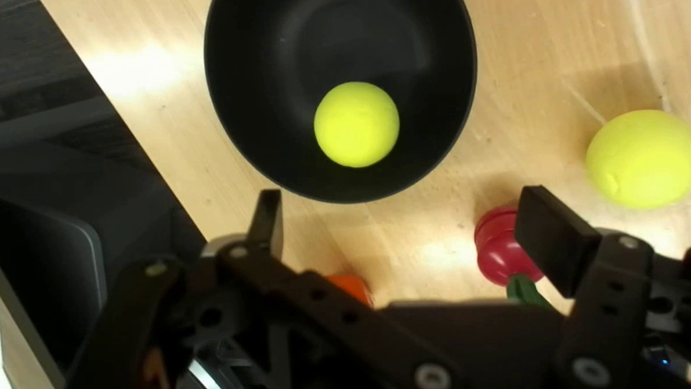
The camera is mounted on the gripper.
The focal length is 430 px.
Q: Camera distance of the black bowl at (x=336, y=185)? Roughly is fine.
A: 31 cm.
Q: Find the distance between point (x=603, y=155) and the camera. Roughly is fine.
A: 27 cm.
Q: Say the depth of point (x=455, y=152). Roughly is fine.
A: 33 cm.
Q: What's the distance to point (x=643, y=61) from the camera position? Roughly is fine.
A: 27 cm.
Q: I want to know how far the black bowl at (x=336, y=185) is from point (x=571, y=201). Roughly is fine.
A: 17 cm.
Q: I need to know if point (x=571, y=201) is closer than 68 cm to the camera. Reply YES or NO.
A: YES.
